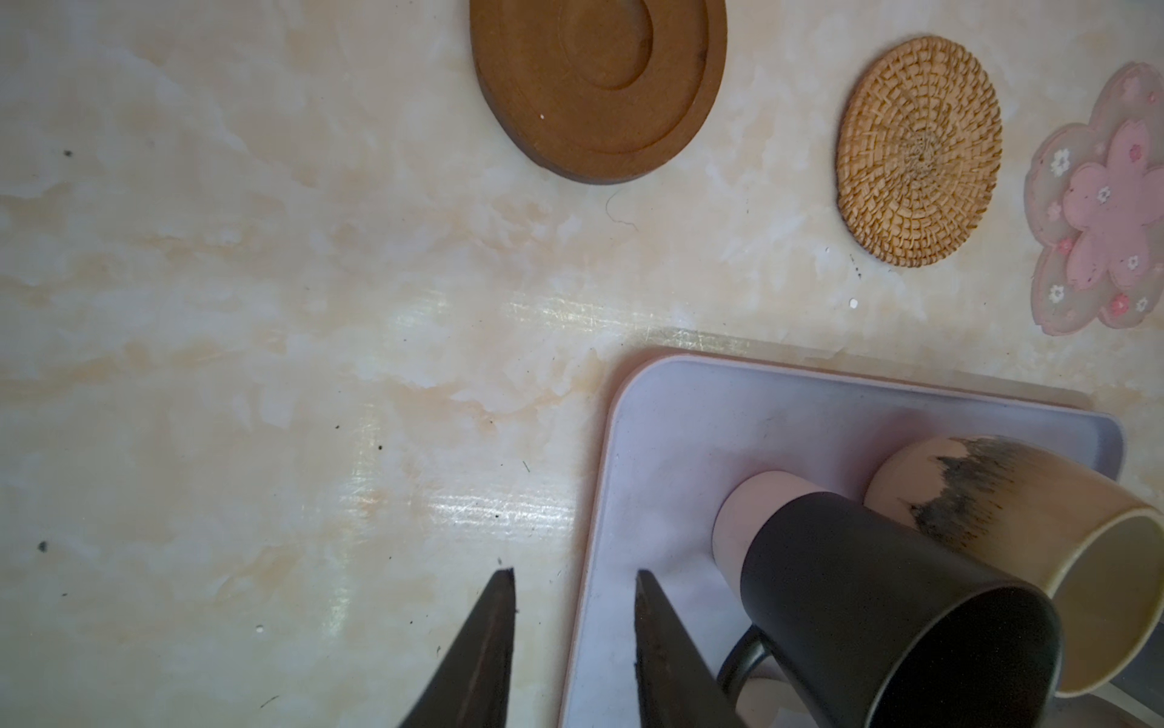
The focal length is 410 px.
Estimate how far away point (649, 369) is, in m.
0.189
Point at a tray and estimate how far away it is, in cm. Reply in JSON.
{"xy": [709, 420], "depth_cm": 21.5}
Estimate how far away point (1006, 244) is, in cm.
24.6
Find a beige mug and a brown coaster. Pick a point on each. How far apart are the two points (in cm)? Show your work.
Beige mug: at (1012, 504), depth ≈ 17.6 cm
Brown coaster: at (600, 77), depth ≈ 17.5 cm
Gap in the image plane ≈ 24.8 cm
Depth gap = 17.6 - 17.5 = 0.1 cm
Straight-line distance = √(gap in the image plane² + depth gap²) = √(24.8² + 0.1²) = 24.8 cm
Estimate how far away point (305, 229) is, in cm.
16.3
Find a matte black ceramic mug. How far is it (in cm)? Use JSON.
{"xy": [907, 638], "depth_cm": 12.7}
